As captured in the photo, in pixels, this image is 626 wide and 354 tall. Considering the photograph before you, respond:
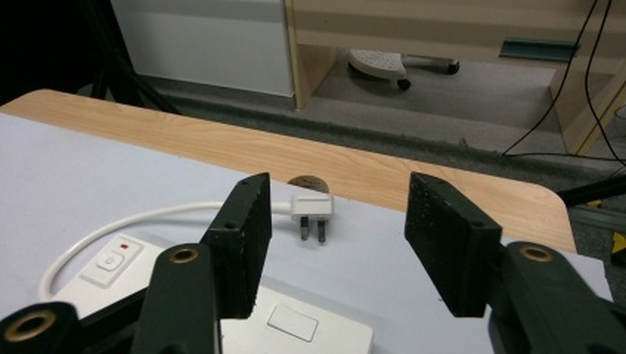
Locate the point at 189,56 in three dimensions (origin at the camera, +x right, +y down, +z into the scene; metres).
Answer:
(-0.603, -0.589, 1.570)

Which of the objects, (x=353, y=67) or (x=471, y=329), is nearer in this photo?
(x=471, y=329)

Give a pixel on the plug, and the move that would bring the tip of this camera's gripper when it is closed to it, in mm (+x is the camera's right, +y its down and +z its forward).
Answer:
(312, 208), offset (-9, 19, 147)

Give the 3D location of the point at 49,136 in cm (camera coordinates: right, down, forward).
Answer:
(-34.3, -5.2, 41.5)

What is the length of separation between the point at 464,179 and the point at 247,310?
32.8 centimetres

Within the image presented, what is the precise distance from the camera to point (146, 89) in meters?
1.431

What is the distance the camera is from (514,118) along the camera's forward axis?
1.490m

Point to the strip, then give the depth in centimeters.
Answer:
(296,328), 19.8 centimeters

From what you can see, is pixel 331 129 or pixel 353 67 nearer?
pixel 331 129

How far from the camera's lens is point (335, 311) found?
0.755 ft

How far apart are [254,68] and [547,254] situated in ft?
5.160

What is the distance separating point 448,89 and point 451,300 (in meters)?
1.848

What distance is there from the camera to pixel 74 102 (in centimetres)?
52.1

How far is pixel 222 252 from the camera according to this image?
7.3 cm

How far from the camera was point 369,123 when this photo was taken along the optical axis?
1519 mm

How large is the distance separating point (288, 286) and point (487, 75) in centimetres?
197.2

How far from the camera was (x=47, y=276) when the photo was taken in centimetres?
25.3

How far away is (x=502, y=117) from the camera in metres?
1.507

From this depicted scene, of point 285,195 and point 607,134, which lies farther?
point 607,134
